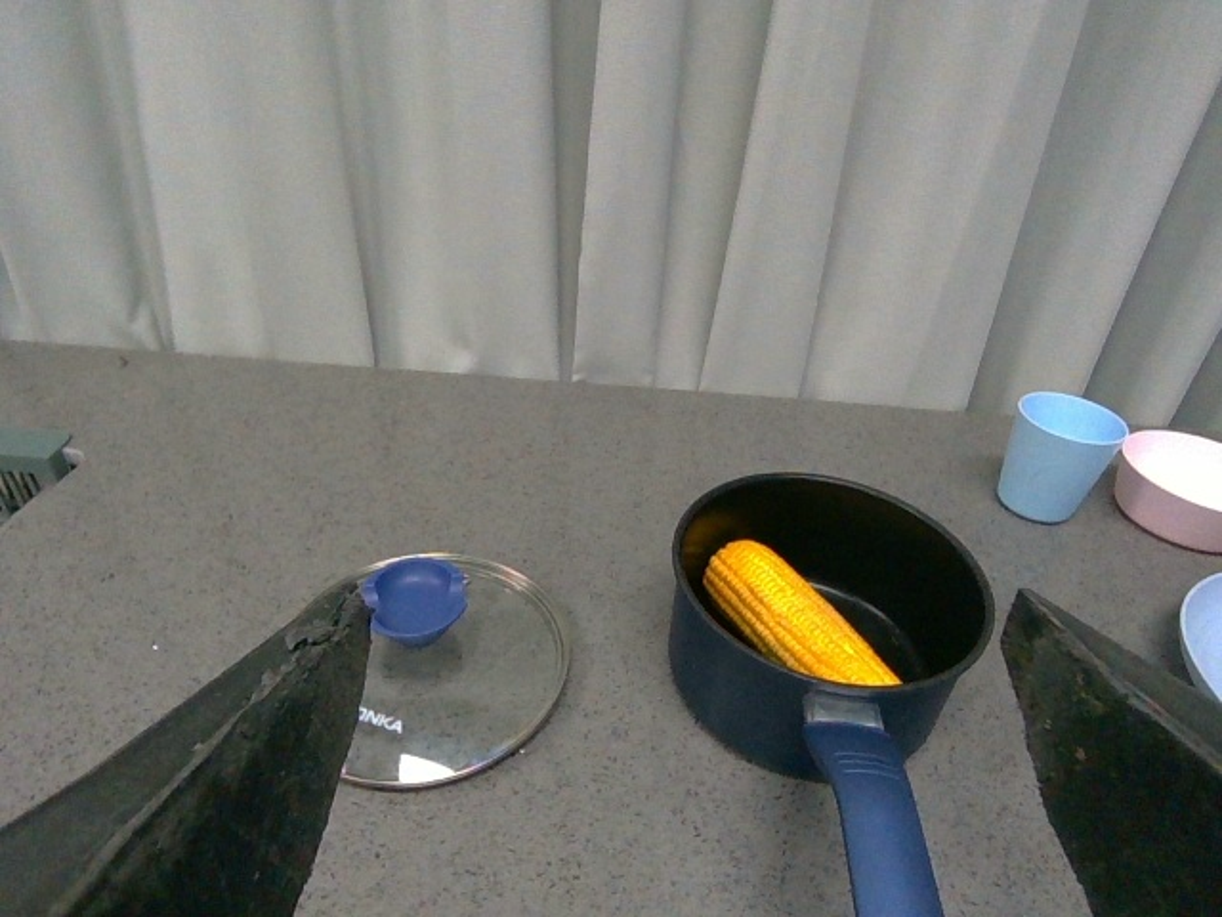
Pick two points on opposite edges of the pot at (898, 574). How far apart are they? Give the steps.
Actual size ≈ 13.3 cm
Edge pixels: (672, 665), (939, 713)
Size in the image = √((939 − 672)² + (713 − 665)²) = 271 px
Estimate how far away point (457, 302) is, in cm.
71.3
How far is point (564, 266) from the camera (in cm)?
69.3
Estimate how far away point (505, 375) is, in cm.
74.8
